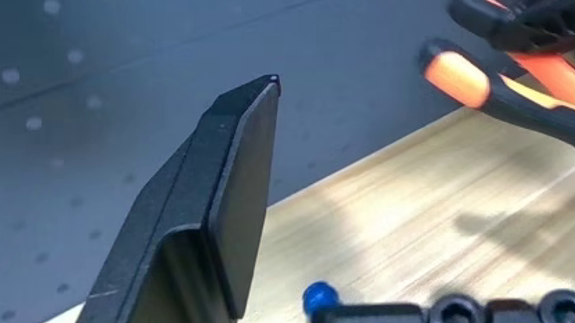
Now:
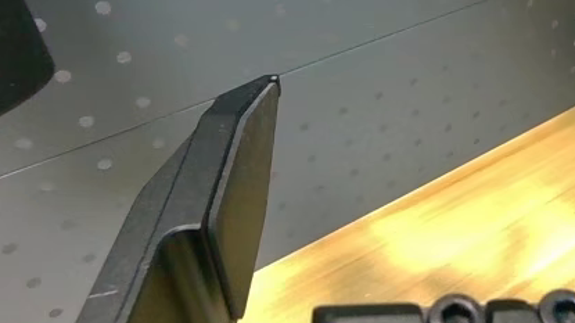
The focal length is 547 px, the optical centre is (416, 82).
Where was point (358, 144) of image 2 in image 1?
[309, 107]
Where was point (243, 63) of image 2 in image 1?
[184, 17]
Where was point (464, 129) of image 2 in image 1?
[419, 93]
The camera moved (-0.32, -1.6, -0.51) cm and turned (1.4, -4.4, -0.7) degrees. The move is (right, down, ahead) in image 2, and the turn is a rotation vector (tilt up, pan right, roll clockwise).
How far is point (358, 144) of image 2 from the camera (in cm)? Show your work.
Match in image 1: (309, 107)
Lens distortion: small
Corrected for the turn = (309, 107) rotated by (-1.4, 4.4, 0.7) degrees = (352, 119)
Disparity in y = 119 - 144 = -25 px
Pixels from centre = 119 - 82 = 37 px
Depth = (focal length * move down - pixels from centre * move ahead) / disparity = (547 * (-1.6) - 37 * (-0.51)) / (-25) = (-875.2 - (-18.87)) / (-25) = -856.33 / (-25) = 34.3 cm
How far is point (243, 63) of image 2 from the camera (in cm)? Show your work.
Match in image 1: (184, 17)
Lens distortion: small
Corrected for the turn = (184, 17) rotated by (-1.4, 4.4, 0.7) degrees = (233, 30)
Disparity in y = 30 - 63 = -33 px
Pixels from centre = 30 - 82 = -52 px
Depth = (focal length * move down - pixels from centre * move ahead) / disparity = (547 * (-1.6) - (-52) * (-0.51)) / (-33) = (-875.2 - 26.52) / (-33) = -901.72 / (-33) = 27.3 cm
